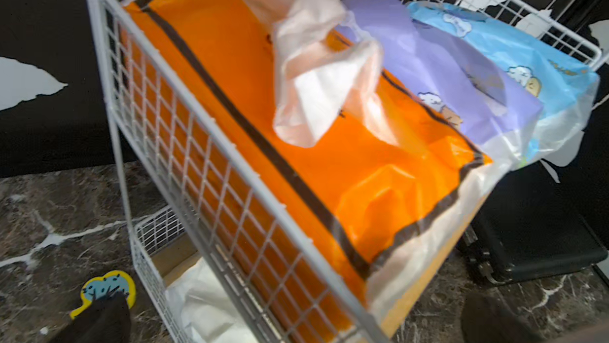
Give me the range from the camera to the orange box at (298, 169). Answer in a sentence.

In this image, the depth of the orange box at (298, 169) is roughly 11.1cm.

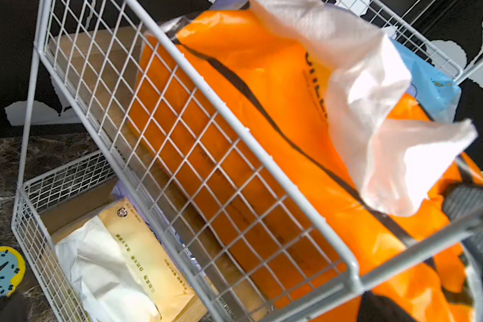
Give me the range from the camera to the pale yellow pack. Answer in a sentence.

In this image, the depth of the pale yellow pack is roughly 33.8cm.

